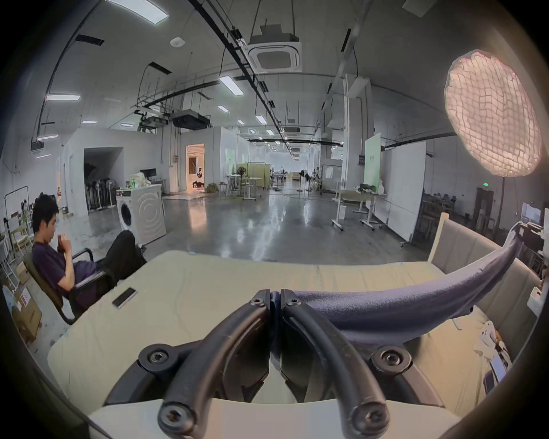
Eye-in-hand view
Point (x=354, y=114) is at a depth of four hundred sixty-one centimetres.
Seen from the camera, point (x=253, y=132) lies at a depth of six hundred eighty-four centimetres.
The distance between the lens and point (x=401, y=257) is one hundred eighty-four centimetres.
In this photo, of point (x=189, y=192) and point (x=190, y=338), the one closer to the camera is point (x=190, y=338).
